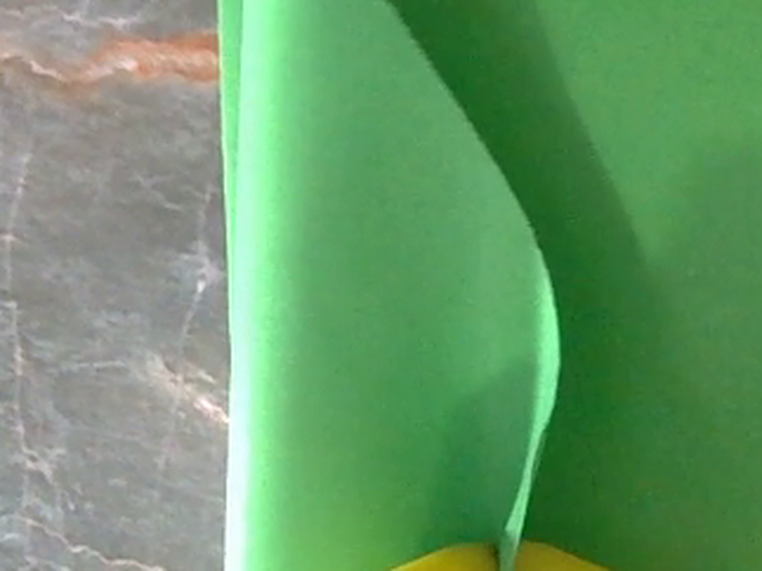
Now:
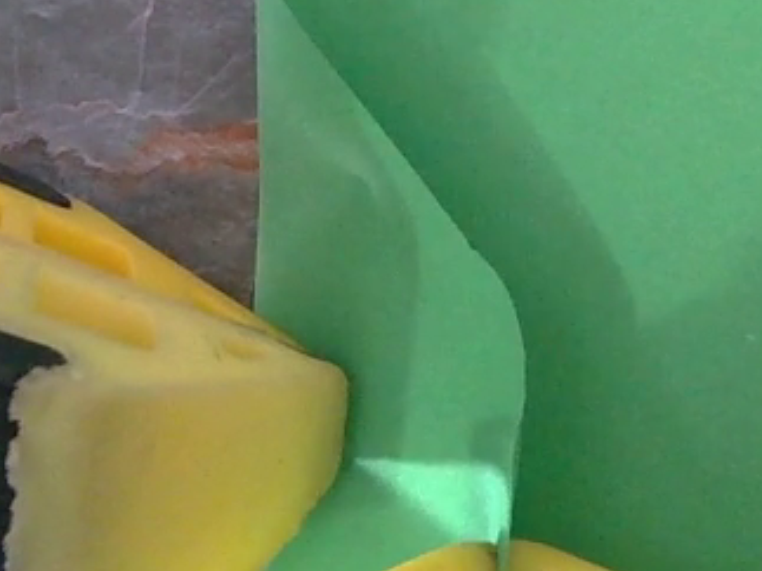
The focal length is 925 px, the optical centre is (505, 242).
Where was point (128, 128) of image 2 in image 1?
[77, 35]
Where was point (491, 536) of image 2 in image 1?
moved
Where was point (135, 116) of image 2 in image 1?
[85, 23]
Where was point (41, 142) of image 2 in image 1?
out of view
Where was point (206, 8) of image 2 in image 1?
out of view
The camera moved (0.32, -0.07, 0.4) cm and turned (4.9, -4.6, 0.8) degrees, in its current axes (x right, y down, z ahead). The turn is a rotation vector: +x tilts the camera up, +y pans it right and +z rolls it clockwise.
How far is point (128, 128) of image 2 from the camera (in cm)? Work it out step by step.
Same point in image 1: (77, 35)
Lens distortion: small
Without the rotation = (77, 35) rotated by (-4.9, 4.6, -0.8) degrees = (167, 127)
Shift in x = 167 - 128 = 39 px
Pixels from centre = 167 - 505 = -338 px
Depth = (focal length * move right - pixels from centre * move ahead) / shift = (925 * 0.32 - (-338) * 0.4) / 39 = (296 - (-135.2)) / 39 = 431.2 / 39 = 11.1 cm
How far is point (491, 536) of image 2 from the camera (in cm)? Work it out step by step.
Same point in image 1: it moved, so can't triangulate
Depth ~ 9.3 cm
